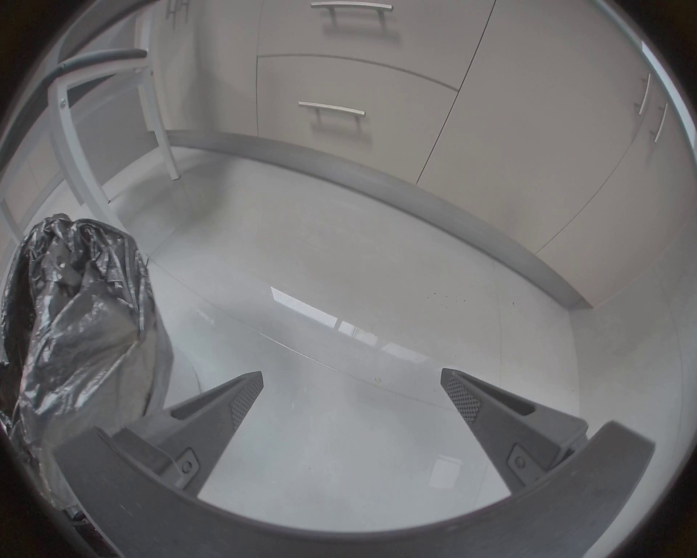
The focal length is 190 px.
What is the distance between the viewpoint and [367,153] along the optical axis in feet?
1.259

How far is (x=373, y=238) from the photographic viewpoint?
43.3 centimetres

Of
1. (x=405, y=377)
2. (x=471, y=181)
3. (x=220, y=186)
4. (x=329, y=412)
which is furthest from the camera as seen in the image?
(x=220, y=186)

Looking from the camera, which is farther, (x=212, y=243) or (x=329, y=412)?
(x=212, y=243)

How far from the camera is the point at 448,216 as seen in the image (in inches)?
18.63

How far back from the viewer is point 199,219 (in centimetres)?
37.0

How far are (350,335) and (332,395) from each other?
0.322ft

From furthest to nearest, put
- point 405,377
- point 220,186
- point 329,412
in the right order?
1. point 220,186
2. point 405,377
3. point 329,412

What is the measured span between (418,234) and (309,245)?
0.289 meters

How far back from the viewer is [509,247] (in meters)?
0.447

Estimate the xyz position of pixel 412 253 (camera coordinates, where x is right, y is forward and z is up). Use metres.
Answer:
(0.154, 0.433, 0.062)

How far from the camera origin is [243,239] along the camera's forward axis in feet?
1.190

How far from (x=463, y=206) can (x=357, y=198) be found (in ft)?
0.919

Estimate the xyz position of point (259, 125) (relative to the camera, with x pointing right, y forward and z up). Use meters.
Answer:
(-0.245, 0.395, 0.420)

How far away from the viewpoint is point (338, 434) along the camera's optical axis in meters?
0.218

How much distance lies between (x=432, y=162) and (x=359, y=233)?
23.0 cm

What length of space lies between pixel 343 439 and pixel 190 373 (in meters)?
0.247

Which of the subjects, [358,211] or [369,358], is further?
[358,211]

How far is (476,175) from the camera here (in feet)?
1.056

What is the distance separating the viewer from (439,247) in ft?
1.531

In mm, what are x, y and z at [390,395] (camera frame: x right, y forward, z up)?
(64, 259, -180)

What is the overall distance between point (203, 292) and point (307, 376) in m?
0.235
